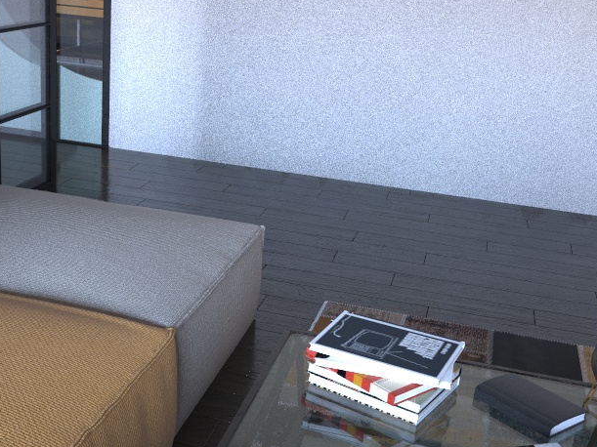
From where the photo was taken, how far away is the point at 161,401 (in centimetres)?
192

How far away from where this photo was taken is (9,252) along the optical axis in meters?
2.35

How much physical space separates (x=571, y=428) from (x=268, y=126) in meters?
3.38

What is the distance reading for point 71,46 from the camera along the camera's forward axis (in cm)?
502

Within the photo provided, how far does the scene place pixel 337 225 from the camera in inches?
161

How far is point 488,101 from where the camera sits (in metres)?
4.58

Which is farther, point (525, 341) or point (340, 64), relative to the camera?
point (340, 64)

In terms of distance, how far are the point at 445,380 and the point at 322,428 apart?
10.1 inches

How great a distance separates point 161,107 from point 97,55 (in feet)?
1.62

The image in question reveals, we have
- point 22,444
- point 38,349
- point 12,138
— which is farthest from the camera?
point 12,138

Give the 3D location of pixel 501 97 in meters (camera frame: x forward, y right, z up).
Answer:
(4.56, 1.04, 0.65)

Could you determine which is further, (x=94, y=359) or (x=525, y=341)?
(x=525, y=341)

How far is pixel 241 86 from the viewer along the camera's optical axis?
484cm

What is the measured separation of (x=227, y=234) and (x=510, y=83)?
2.34 meters

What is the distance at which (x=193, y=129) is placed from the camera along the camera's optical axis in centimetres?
498

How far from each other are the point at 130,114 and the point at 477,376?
358cm

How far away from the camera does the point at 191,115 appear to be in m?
4.96

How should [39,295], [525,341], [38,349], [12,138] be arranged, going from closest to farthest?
[38,349], [39,295], [525,341], [12,138]

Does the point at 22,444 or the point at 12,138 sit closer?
the point at 22,444

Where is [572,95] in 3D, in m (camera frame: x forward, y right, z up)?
(4.48, 1.38, 0.65)

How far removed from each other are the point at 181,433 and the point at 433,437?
0.88 m

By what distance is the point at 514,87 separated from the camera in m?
4.53

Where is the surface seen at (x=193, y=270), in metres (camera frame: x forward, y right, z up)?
(2.42, -0.29, -0.13)
